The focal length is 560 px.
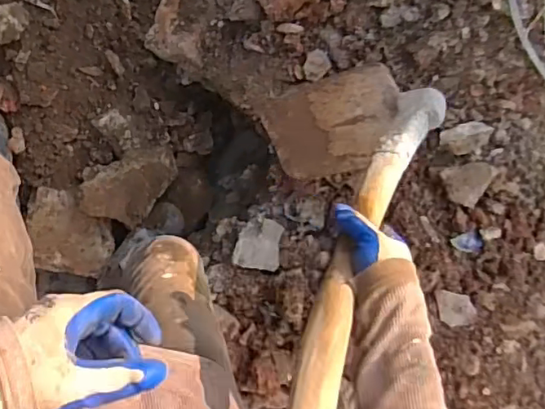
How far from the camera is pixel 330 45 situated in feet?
3.262

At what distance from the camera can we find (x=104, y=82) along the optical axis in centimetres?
112.2

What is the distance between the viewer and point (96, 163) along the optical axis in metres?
1.173

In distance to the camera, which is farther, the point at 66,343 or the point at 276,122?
the point at 276,122

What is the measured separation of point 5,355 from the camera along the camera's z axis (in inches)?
14.31

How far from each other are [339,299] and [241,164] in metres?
0.728

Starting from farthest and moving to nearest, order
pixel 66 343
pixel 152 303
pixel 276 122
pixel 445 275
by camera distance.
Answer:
1. pixel 445 275
2. pixel 276 122
3. pixel 152 303
4. pixel 66 343

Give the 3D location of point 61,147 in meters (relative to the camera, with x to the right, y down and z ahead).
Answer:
(-0.451, -0.121, 1.136)

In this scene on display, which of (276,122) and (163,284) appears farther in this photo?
(276,122)

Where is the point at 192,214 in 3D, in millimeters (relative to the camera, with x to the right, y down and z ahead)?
(-179, 20, 1226)

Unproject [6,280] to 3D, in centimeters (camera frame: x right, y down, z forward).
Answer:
(-28.6, 8.2, 57.1)

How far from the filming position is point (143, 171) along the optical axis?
114.6 centimetres

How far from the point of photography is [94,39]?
1084mm

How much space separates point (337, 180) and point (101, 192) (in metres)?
0.468

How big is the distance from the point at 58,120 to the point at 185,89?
285mm

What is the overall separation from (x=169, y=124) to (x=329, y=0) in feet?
1.480

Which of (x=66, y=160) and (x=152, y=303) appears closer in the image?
(x=152, y=303)

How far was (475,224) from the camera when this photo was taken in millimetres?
974

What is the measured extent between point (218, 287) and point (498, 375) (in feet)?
1.542

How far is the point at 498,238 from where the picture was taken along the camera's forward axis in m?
0.980

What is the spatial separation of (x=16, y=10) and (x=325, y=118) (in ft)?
2.115

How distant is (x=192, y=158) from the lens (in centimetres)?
124.1

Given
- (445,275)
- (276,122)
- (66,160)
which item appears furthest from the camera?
(66,160)
